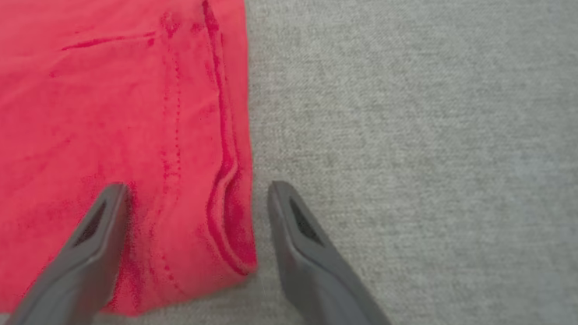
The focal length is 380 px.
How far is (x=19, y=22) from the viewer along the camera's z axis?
0.457 feet

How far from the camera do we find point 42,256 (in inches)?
3.49

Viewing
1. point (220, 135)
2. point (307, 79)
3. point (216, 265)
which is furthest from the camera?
point (307, 79)

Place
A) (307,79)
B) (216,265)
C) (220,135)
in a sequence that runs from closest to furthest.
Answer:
(216,265) → (220,135) → (307,79)

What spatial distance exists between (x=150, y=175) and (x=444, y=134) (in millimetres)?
84

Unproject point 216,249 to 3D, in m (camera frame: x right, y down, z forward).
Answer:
(-0.017, 0.020, 0.087)

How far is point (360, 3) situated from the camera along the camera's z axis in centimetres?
15.1

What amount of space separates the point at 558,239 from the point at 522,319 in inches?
0.91

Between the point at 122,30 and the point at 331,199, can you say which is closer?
the point at 331,199

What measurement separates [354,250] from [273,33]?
0.272 feet

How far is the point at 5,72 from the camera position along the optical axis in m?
0.115

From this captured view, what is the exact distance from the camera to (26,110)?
4.37 inches

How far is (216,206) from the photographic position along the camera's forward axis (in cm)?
9.3

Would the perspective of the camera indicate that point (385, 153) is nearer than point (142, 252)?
No

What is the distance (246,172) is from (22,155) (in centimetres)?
7.0

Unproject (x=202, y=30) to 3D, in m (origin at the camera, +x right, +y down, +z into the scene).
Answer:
(-0.029, -0.045, 0.127)

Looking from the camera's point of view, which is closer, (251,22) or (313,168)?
(313,168)

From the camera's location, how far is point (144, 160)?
0.105 meters

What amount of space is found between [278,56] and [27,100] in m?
0.085

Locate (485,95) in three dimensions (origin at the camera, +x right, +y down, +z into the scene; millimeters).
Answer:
(57, -20, 127)

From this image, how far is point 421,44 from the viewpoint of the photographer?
13.8 cm

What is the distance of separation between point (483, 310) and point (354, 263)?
0.029 metres

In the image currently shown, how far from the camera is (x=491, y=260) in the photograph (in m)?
0.098
